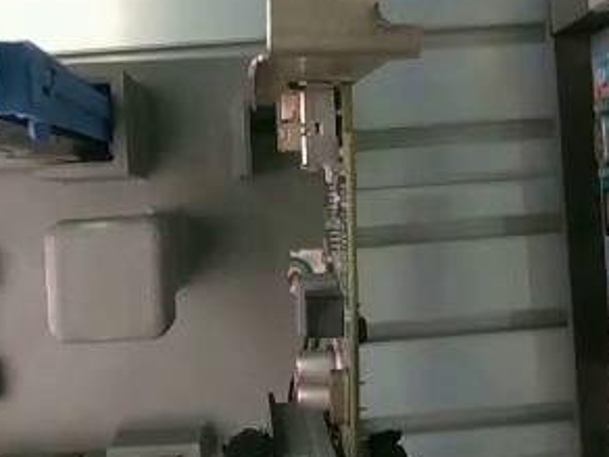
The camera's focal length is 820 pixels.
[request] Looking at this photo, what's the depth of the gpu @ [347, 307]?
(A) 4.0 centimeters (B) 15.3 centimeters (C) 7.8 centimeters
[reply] B
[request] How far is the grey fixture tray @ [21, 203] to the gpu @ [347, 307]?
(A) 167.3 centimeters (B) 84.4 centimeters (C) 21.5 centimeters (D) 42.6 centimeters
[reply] C
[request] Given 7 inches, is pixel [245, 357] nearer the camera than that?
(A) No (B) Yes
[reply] A
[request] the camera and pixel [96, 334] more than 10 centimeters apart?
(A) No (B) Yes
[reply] B
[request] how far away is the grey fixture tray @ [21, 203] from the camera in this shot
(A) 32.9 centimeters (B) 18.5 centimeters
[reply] A
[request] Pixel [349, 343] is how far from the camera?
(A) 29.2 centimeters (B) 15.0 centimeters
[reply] B
